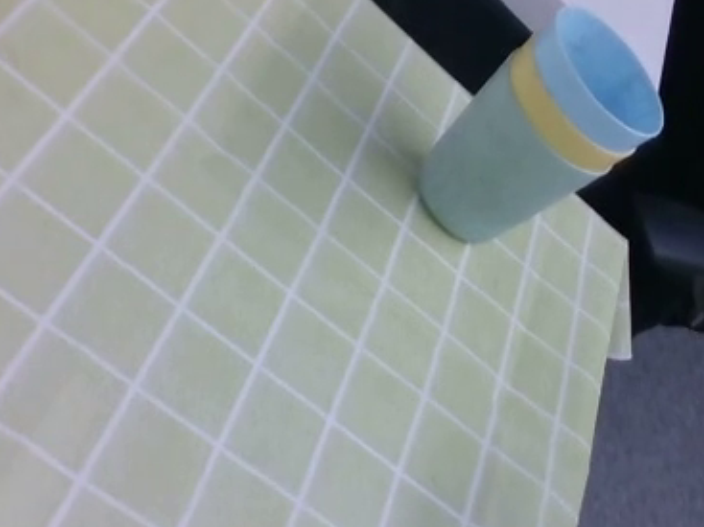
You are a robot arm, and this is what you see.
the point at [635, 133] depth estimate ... 0.526 meters
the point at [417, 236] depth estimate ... 0.571 meters
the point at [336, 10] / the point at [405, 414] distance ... 0.254 meters
